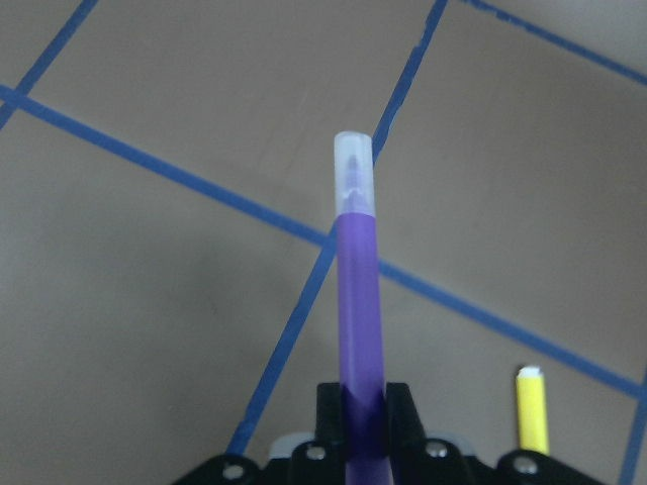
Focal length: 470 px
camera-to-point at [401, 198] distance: 337 mm
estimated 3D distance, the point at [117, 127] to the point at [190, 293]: 125 mm
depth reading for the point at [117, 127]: 321 mm
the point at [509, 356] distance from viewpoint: 324 mm
